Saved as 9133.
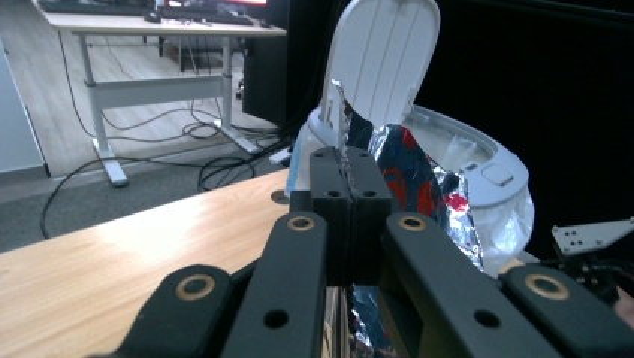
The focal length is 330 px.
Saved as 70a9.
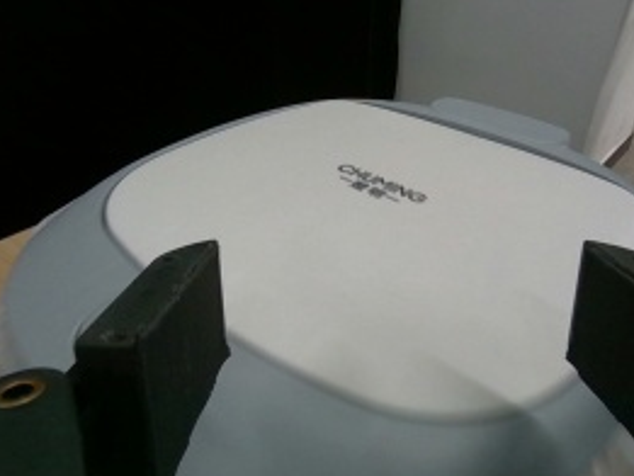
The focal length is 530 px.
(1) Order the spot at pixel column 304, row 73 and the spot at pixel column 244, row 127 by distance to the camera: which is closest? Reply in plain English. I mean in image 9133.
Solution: The nearer one is the spot at pixel column 304, row 73.
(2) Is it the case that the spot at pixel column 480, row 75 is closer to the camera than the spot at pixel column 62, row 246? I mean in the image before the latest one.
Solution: Nope.
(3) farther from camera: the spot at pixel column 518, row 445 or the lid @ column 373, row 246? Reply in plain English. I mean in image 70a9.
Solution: The lid @ column 373, row 246 is the farther one.
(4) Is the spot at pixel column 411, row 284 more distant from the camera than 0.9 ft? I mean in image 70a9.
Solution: Nope.
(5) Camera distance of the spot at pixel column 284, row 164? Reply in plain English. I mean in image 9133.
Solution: Roughly 6.4 ft.
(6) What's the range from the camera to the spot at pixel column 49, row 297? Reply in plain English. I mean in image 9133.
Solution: Close to 1.3 ft.
